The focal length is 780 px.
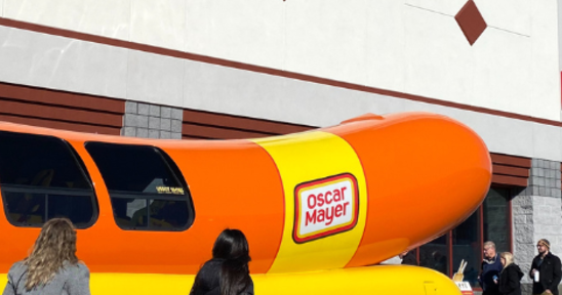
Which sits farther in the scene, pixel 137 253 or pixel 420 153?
pixel 420 153

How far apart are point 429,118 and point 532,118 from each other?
887 centimetres

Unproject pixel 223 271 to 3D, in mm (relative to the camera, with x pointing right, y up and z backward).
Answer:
(-314, -673, -4147)

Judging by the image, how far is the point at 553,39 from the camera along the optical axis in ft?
59.9

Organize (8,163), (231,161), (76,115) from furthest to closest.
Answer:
(76,115), (231,161), (8,163)

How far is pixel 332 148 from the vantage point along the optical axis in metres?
8.47

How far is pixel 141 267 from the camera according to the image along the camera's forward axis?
22.9 ft

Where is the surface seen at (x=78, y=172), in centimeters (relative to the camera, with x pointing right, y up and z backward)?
(-181, -23, -689)

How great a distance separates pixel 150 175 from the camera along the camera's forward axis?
7256 mm

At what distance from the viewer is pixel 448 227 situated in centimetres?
963

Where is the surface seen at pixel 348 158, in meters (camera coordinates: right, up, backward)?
(0.72, -0.12, -8.41)

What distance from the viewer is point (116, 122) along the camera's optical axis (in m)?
12.1

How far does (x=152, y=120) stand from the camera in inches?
489

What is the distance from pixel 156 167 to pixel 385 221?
2.70 m

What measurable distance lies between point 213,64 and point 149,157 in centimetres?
601

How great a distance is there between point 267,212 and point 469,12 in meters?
10.7

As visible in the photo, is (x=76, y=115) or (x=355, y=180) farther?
(x=76, y=115)

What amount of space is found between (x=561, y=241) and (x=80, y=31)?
1155 cm

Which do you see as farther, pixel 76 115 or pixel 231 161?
pixel 76 115

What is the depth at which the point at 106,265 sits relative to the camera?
6.79 metres

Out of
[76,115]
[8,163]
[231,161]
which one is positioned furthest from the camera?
[76,115]

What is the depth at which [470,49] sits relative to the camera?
660 inches

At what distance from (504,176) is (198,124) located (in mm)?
7382
